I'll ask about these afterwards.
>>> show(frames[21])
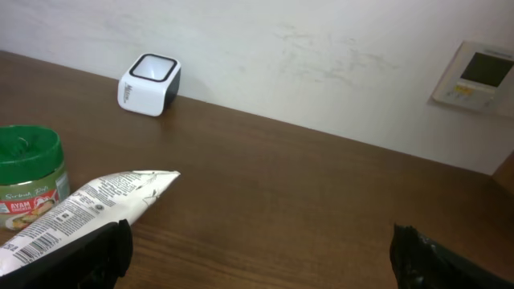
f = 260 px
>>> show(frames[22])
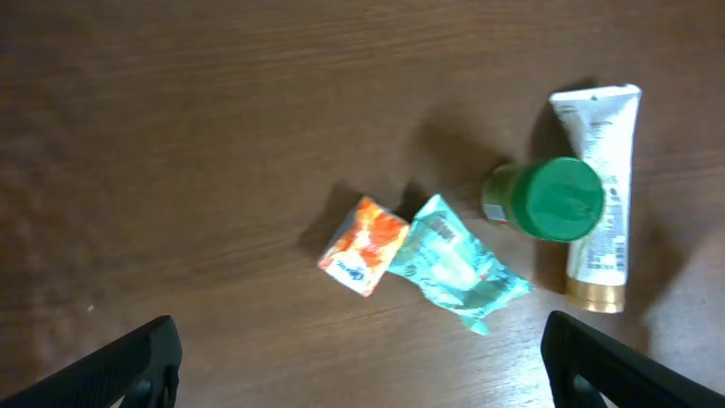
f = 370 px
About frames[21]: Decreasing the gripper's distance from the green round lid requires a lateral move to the left.
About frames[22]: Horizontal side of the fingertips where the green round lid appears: right
